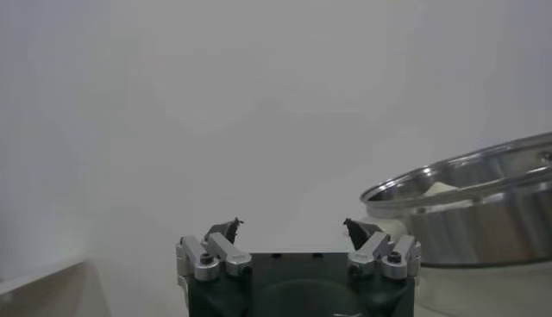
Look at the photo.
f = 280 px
Of the surface at (x=530, y=150) and the surface at (x=65, y=77), the lower depth value goes to the surface at (x=530, y=150).
Of the surface at (x=433, y=170) and the surface at (x=343, y=157), the one farther from the camera is the surface at (x=343, y=157).
From where the picture was taken, the surface at (x=203, y=39) is about 609 mm away.
The straight-line distance between the surface at (x=65, y=77) and the surface at (x=343, y=157) is 640 mm.
